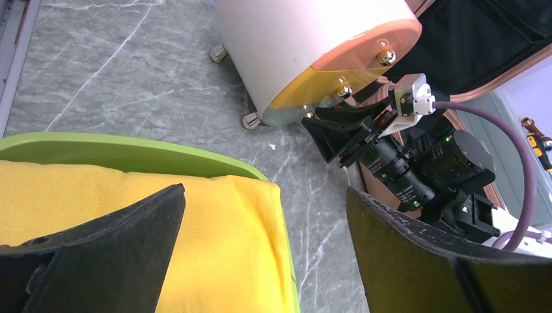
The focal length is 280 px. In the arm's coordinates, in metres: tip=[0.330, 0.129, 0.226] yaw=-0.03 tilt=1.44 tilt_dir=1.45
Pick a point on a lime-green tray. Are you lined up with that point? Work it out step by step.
Lime-green tray: at (130, 153)
Going straight down, the gripper lands at: (159, 255)
Offset right in the image: about -0.061 m
Offset up in the image: about 0.069 m
Image right, in the arm's axes = (cos(yaw), sin(yaw)) = (cos(-0.03), sin(-0.03)) = (1.000, -0.030)
Image up, in the arm's axes = (-sin(yaw), cos(yaw)) = (0.030, 1.000)
Move = offset right * image right + offset up * image up = -0.061 * (1.000, -0.030) + 0.069 * (0.030, 1.000) = (-0.059, 0.071) m
New position = tip + move = (0.330, 0.129) + (-0.059, 0.071) = (0.271, 0.200) m
Length of the move = sqrt((-0.059)^2 + 0.071^2) = 0.092 m
Lined up (within 0.02 m)? 0.092 >= 0.02, so no
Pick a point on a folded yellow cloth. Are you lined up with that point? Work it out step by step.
Folded yellow cloth: at (120, 191)
Going straight down, the gripper lands at: (159, 255)
Offset right in the image: about -0.060 m
Offset up in the image: about 0.027 m
Image right, in the arm's axes = (cos(yaw), sin(yaw)) = (cos(-0.03), sin(-0.03)) = (1.000, -0.030)
Image up, in the arm's axes = (-sin(yaw), cos(yaw)) = (0.030, 1.000)
Move = offset right * image right + offset up * image up = -0.060 * (1.000, -0.030) + 0.027 * (0.030, 1.000) = (-0.059, 0.029) m
New position = tip + move = (0.330, 0.129) + (-0.059, 0.029) = (0.271, 0.158) m
Length of the move = sqrt((-0.059)^2 + 0.029^2) = 0.066 m
Lined up (within 0.02 m)? 0.066 >= 0.02, so no
